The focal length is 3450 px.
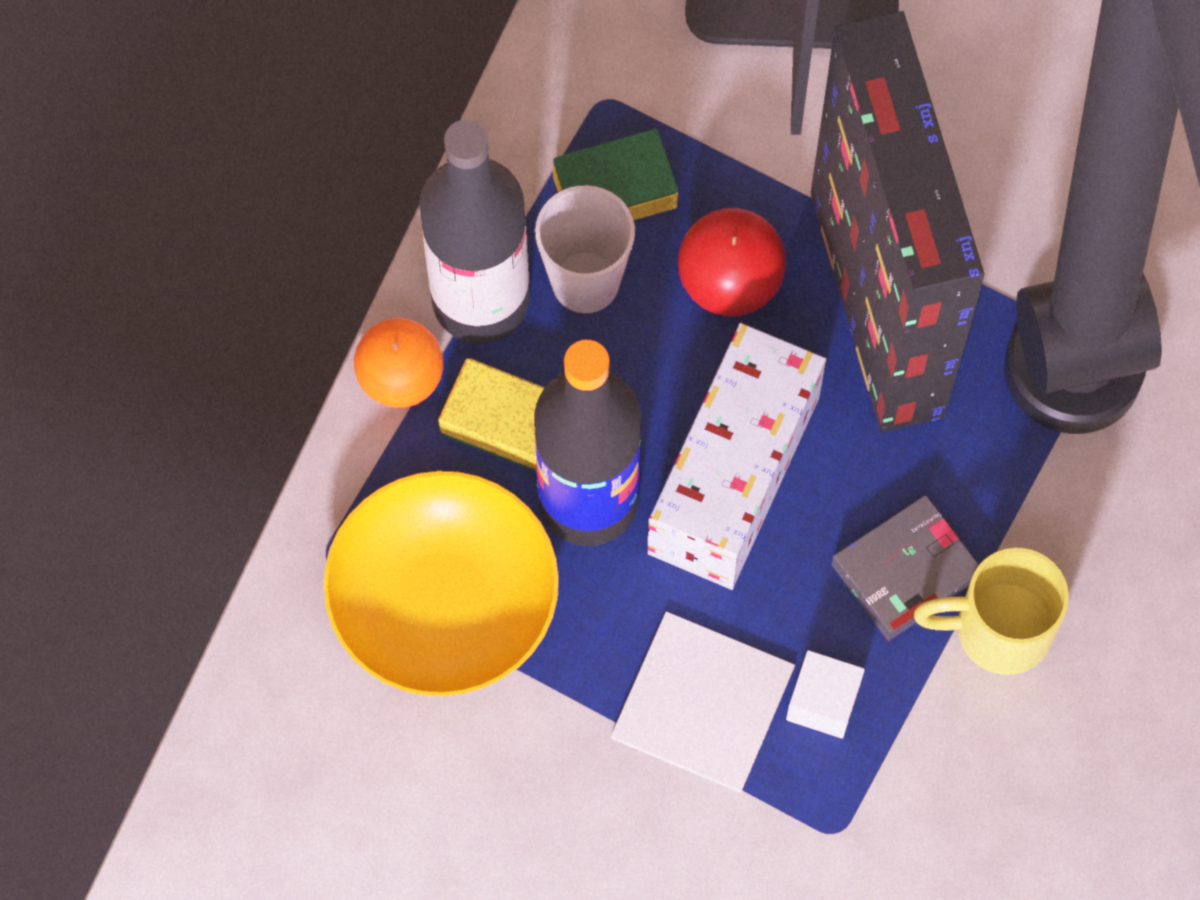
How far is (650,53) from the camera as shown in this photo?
2.747m

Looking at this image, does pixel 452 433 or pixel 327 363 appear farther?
pixel 327 363

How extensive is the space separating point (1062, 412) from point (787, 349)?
21.9 cm

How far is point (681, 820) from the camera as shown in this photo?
254.5 centimetres

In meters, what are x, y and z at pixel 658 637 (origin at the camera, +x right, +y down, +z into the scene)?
(0.044, 0.140, 2.581)

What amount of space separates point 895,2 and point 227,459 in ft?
3.142

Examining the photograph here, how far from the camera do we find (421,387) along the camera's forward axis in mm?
2606

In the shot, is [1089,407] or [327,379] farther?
[327,379]

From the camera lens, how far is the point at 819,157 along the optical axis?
2.621 m

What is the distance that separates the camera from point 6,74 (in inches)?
139.11

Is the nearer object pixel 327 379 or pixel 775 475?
pixel 775 475

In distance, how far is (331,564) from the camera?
256.5cm

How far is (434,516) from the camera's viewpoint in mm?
2607

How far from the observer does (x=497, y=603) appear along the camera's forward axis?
8.508ft

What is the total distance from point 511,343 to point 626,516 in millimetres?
178

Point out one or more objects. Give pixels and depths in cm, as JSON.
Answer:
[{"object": "bottle", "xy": [587, 449], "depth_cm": 242.2}, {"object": "bowl", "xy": [440, 584], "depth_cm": 259.8}]

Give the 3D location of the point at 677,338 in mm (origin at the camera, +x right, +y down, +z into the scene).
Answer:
(60, -86, 2667)

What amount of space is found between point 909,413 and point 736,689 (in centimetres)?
24.9
